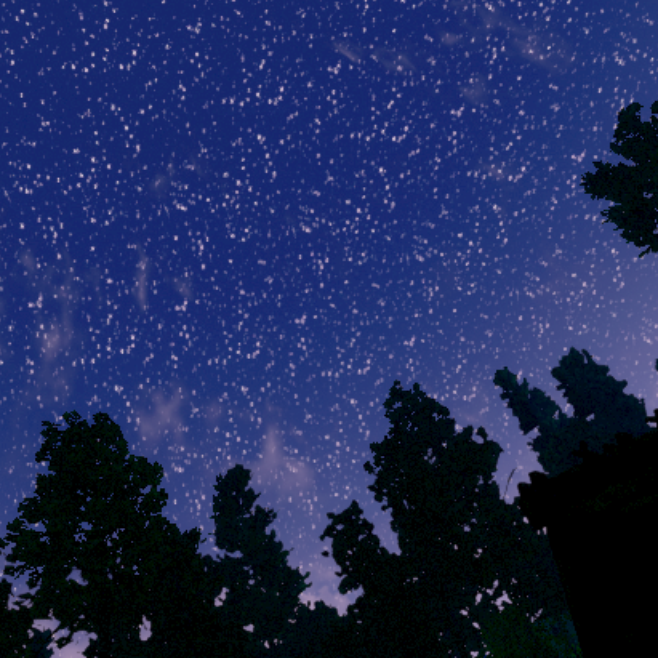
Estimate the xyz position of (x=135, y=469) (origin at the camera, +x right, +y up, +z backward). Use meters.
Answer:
(-21.37, -16.06, -61.88)

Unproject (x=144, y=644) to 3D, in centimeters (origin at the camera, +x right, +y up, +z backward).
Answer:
(-2244, -3965, -6803)

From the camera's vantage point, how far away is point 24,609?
163 feet

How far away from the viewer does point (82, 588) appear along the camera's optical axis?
5101 cm

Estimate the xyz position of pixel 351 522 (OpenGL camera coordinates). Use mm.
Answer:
(3334, -25310, -66840)

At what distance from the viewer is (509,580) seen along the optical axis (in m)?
68.9

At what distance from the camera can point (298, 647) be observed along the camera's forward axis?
7760 cm

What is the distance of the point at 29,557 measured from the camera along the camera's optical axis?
2019 inches

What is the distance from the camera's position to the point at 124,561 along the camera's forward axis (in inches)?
1987

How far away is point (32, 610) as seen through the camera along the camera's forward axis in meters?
48.9

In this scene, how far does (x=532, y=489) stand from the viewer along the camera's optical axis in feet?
29.2

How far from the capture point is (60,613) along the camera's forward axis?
152ft
